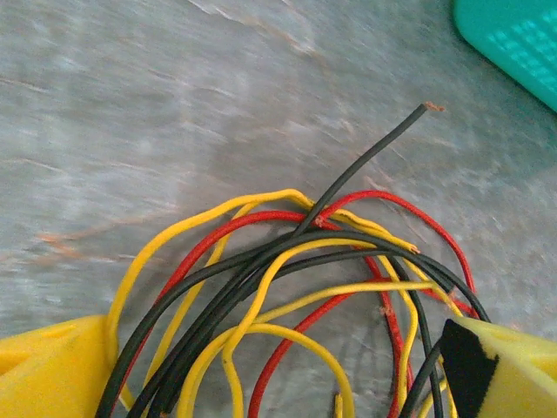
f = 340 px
Query: Is it more than 29cm from the camera to the spot at (257, 245)? True or false?
Result: False
Query: hey which is further back, the spot at (418, 180) or the spot at (129, 232)
Result: The spot at (418, 180)
Query: Measure how far the spot at (352, 376) and the green basket @ (513, 43) are from each other. I need it in cm.
Result: Approx. 19.5cm
